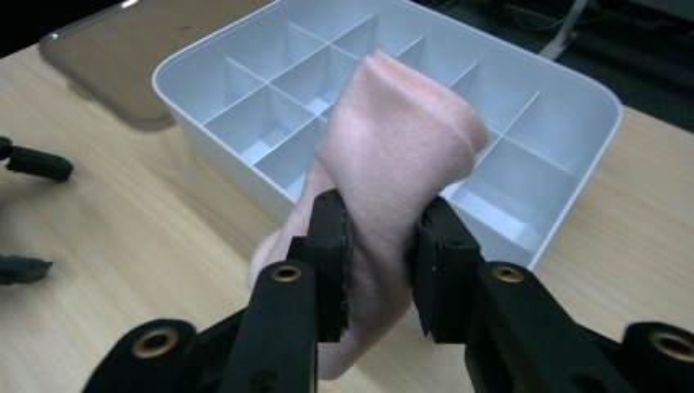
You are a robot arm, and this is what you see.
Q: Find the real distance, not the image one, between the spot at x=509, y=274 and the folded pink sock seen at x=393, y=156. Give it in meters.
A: 0.036m
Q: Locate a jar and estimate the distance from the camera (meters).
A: Not found
